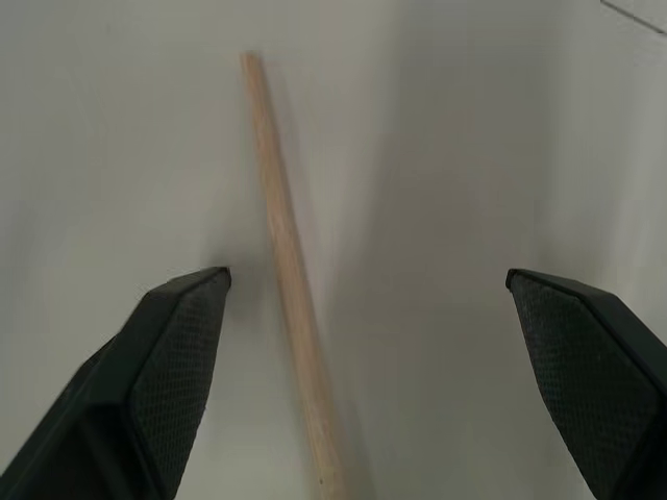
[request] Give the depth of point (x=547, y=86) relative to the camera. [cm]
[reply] The depth is 12 centimetres.
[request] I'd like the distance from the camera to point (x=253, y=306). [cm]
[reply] Somewhere near 10 centimetres.
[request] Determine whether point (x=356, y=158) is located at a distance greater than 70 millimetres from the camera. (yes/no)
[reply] yes
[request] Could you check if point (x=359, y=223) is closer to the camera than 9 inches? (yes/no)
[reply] yes
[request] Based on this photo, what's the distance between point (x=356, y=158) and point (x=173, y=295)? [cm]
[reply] Straight line: 6 centimetres.
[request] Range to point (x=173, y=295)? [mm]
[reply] 74 millimetres from the camera.
